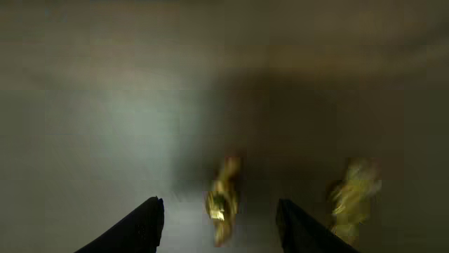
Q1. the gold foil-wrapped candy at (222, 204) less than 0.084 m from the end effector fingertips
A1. yes

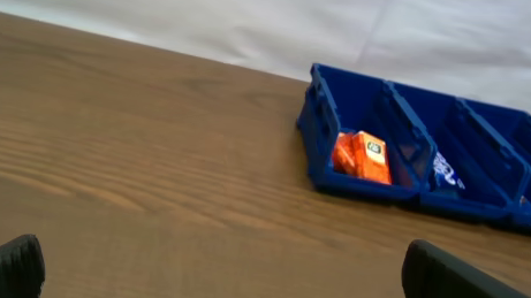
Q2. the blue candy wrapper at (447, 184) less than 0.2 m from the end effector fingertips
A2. no

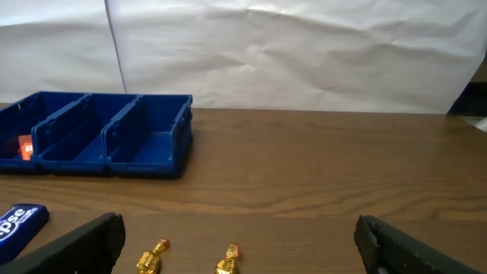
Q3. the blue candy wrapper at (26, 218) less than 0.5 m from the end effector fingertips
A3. yes

